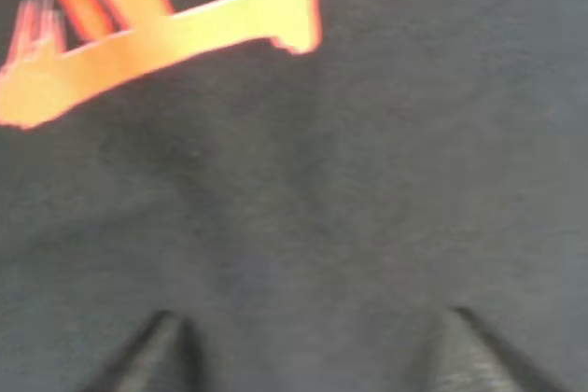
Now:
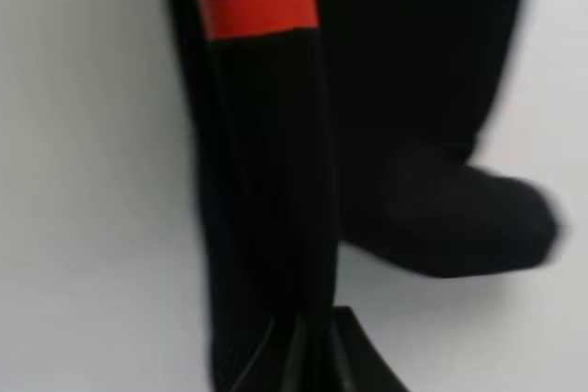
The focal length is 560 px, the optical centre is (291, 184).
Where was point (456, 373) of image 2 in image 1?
out of view
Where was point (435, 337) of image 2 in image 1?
out of view
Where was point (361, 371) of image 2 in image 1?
on the gripper
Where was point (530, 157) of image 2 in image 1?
out of view
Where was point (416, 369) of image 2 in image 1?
out of view
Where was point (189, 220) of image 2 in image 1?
out of view
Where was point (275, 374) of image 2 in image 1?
on the gripper
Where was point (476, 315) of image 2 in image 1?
out of view
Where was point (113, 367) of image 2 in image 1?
out of view
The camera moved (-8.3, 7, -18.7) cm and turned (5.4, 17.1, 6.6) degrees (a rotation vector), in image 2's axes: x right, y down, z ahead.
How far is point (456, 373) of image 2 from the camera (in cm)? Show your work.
Match in image 1: out of view, so can't triangulate
Depth by eye ≈ 35.0 cm
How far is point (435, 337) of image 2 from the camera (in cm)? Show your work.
Match in image 1: out of view, so can't triangulate
Depth by eye ≈ 33.9 cm
